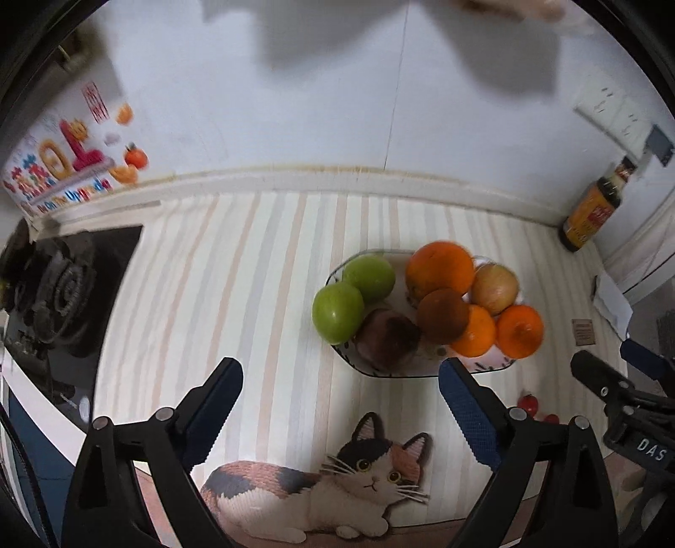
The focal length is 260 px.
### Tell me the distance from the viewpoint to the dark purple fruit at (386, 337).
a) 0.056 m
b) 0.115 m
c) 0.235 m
c

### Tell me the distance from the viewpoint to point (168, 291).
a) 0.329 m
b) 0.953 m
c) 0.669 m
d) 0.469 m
a

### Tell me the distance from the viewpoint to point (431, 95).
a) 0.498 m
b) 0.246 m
b

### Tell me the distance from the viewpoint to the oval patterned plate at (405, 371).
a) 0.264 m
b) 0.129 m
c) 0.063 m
a

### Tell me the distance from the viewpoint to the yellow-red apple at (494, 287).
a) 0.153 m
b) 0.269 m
b

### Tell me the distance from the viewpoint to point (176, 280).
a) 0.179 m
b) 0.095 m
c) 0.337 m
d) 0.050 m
c

